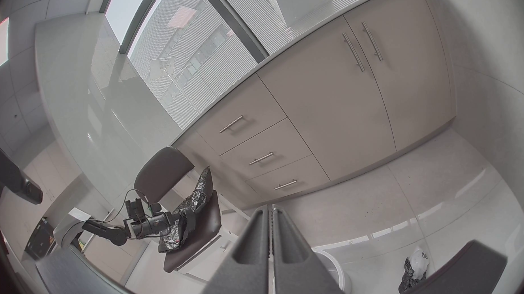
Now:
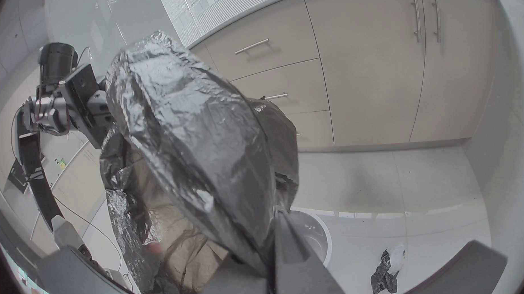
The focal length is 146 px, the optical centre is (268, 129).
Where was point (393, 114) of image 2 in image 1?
[369, 136]
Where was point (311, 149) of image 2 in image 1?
[313, 190]
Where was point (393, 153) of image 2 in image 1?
[388, 165]
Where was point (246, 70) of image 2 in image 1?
[233, 142]
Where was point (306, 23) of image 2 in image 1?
[267, 94]
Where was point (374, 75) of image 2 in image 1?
[337, 113]
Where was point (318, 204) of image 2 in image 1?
[332, 238]
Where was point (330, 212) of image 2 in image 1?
[345, 242]
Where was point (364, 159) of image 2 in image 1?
[363, 182]
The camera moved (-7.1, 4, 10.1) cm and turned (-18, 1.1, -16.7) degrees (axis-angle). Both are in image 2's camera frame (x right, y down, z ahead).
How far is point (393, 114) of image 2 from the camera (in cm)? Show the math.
Same point in image 1: (369, 136)
Lens distortion: too large to triangulate
Estimated depth ≈ 48.4 cm
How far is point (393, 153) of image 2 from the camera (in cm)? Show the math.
Same point in image 1: (388, 165)
Lens distortion: too large to triangulate
Estimated depth ≈ 63.6 cm
